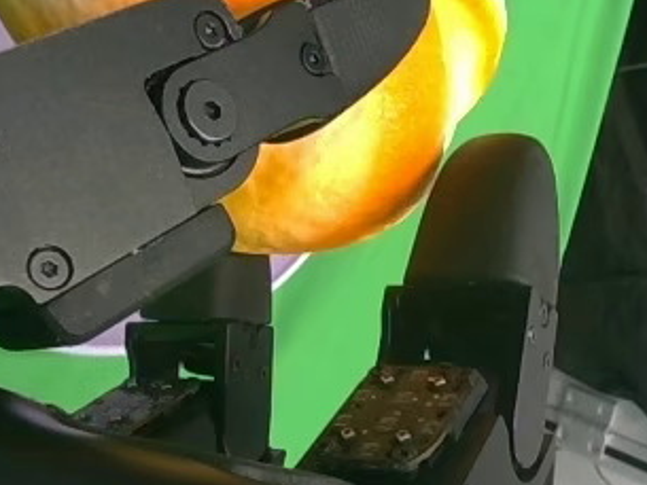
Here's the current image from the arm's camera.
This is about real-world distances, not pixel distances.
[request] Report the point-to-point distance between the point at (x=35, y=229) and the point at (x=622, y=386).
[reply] 0.859 metres
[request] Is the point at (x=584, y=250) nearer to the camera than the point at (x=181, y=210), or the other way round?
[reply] The point at (x=181, y=210), by the look of it.
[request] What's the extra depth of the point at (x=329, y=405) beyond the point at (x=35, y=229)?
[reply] 0.268 metres more distance.
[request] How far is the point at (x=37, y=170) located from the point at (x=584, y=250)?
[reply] approx 0.853 metres
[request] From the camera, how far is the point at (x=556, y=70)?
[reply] Depth: 0.436 metres.
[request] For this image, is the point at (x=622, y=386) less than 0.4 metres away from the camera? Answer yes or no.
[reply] No.
